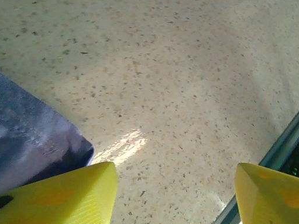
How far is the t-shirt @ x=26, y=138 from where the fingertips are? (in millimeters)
Around 98mm

